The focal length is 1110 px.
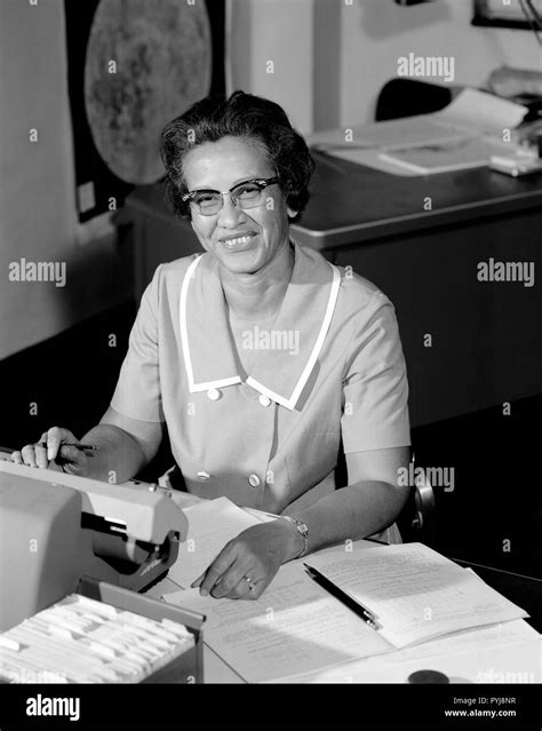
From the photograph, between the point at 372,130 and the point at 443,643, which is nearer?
the point at 443,643

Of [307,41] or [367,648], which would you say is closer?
[367,648]

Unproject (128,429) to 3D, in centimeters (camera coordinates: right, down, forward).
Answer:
(-28, 13, 222)

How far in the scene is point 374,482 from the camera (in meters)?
2.00

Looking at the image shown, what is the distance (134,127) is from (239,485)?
10.3 ft

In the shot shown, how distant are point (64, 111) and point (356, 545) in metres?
3.20

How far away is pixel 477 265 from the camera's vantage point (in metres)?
3.71

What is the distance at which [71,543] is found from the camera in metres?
1.37

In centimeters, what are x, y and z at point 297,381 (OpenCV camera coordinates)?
(5, 3, 210)

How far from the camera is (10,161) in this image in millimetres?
4363

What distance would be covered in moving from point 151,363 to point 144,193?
167cm

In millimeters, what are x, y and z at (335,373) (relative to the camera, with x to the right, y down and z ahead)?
(121, 15, 2082)

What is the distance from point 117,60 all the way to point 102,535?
12.4ft

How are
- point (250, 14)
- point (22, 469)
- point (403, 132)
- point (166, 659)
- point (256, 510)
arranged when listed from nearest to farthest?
point (166, 659), point (22, 469), point (256, 510), point (403, 132), point (250, 14)

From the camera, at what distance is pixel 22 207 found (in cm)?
446

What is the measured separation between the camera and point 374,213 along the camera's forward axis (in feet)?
11.4

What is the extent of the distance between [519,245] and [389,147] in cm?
68

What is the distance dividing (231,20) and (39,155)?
140 centimetres

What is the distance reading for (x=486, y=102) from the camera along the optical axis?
14.7 feet

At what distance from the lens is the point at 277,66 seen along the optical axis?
547cm

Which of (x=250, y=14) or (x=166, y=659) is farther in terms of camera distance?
(x=250, y=14)

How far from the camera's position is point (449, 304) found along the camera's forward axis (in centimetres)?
372

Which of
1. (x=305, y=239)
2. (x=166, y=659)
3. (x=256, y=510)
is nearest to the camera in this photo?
(x=166, y=659)
